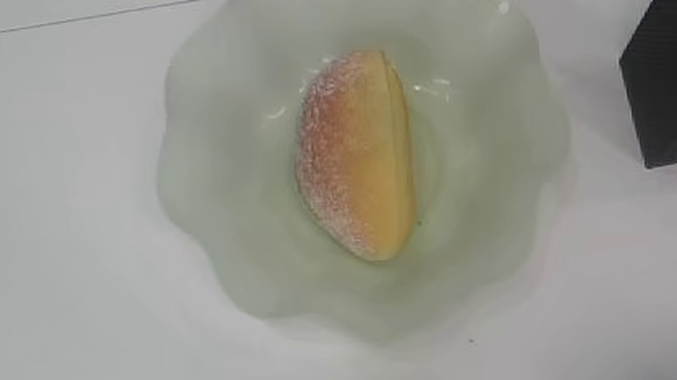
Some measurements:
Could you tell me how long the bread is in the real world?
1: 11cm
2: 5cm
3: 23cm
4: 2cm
1
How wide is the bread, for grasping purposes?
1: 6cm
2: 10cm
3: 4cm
1
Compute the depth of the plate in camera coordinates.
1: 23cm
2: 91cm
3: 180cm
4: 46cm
4
